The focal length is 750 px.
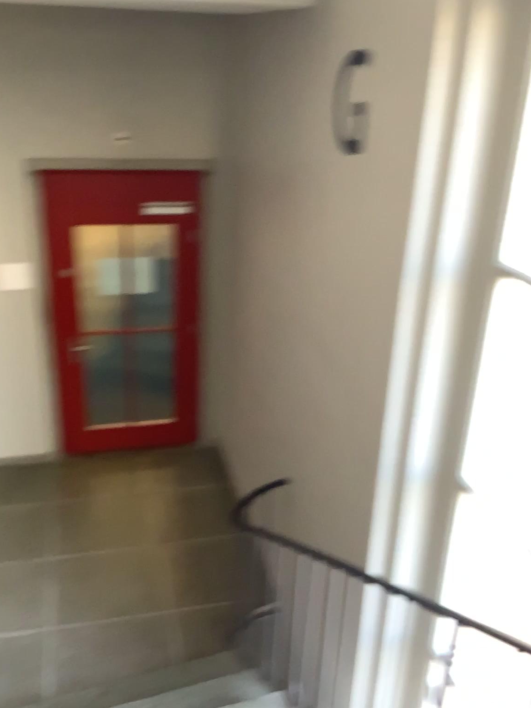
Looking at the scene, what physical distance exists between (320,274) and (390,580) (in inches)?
56.7

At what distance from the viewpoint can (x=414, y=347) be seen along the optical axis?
2798 mm

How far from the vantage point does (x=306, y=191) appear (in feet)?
12.3

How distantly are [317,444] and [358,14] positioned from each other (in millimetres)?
1989

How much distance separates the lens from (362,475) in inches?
126

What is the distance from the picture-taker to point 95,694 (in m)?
3.94

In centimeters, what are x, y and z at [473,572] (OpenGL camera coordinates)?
(75, -79, -269)

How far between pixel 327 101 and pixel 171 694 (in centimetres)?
299

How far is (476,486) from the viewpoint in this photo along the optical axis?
112 inches

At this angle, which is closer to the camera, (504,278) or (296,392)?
(504,278)

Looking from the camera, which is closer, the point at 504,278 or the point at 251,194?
the point at 504,278

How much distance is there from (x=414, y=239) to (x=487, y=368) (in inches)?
21.2

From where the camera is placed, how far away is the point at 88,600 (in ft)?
15.7

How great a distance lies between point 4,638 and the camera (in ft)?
14.6

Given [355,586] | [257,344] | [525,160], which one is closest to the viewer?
[525,160]

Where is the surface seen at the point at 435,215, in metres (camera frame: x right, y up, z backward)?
(0.59, 0.48, -2.61)

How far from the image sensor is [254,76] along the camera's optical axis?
4605 mm

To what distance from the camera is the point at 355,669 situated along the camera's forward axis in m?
3.45

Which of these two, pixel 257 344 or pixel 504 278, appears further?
pixel 257 344

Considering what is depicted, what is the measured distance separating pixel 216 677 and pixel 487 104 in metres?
3.22

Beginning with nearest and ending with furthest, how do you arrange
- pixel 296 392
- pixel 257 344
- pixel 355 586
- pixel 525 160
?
pixel 525 160 → pixel 355 586 → pixel 296 392 → pixel 257 344

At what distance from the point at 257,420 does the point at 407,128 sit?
2.63 metres

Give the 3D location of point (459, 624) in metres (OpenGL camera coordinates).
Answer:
(0.56, -0.78, -2.13)
